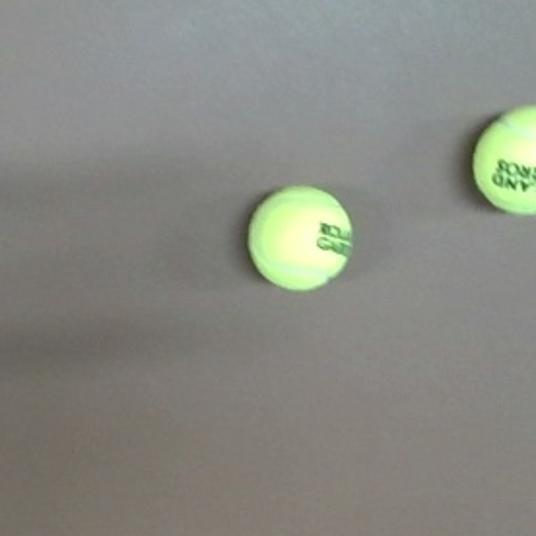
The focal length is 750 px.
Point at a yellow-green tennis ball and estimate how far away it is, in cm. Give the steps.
Location: (535, 154)
Edge pixels: (532, 105), (532, 214)
Apparent size = 214 - 105 = 109 px
Physical size ≈ 6.8 cm
Depth = focal length × physical size / apparent size = 750 × 6.8 / 109 = 46.8 cm
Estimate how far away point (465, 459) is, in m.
0.60
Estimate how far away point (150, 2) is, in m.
0.49
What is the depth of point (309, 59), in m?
0.50
